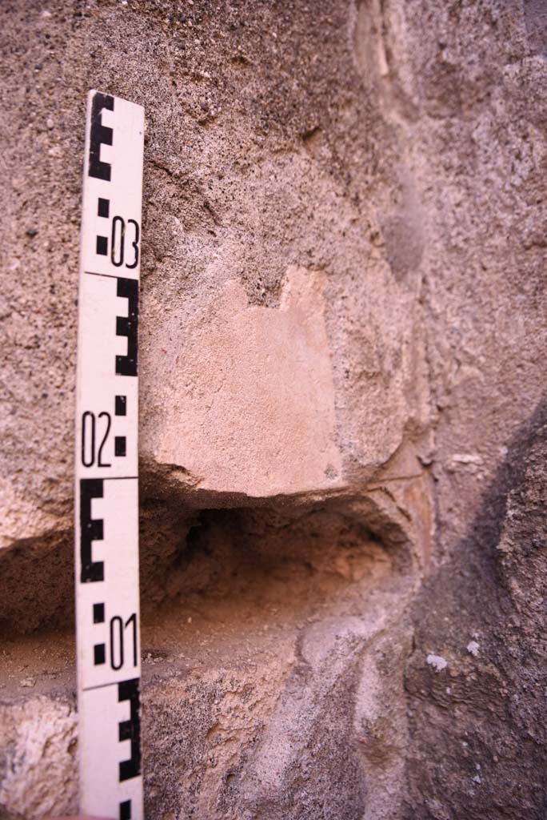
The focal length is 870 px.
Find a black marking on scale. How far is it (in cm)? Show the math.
Position in the image: (130, 729)
Edge pixels: (130, 681), (130, 779)
Span in pixels = 779 - 681 = 98 px
True span ~ 4.9 cm
Depth = focal length * true span / span in pixels = 870 * 4.9 / 98 = 43.5 cm
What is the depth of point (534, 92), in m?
0.541
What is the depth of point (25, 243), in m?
0.447
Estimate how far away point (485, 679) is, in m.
0.522
